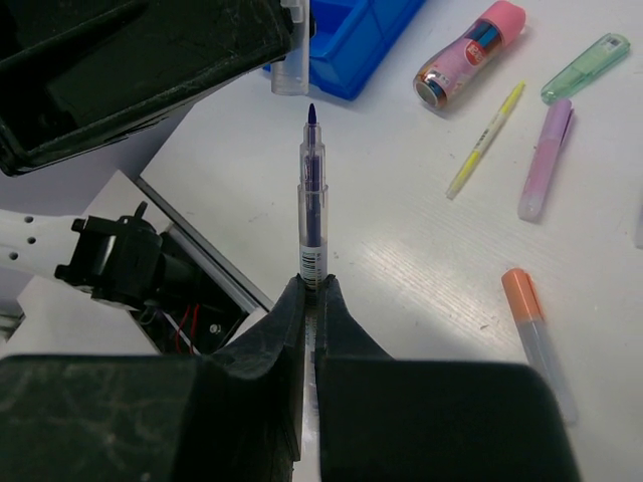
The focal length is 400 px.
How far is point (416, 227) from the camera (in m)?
0.395
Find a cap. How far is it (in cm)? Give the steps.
Location: (516, 281)
Endpoints: (512, 269), (529, 320)
Apparent size = sqrt((529 - 512)^2 + (320 - 269)^2) = 54 px
True size ≈ 4.3 cm
Distance = focal length * true size / apparent size = 400 * 4.3 / 54 = 31.9 cm
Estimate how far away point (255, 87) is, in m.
0.587
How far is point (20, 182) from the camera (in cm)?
57.0
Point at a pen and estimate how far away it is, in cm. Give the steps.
Location: (503, 114)
Endpoints: (448, 198), (523, 82)
Apparent size = sqrt((523 - 448)^2 + (198 - 82)^2) = 138 px
True size ≈ 14.4 cm
Distance = focal length * true size / apparent size = 400 * 14.4 / 138 = 41.7 cm
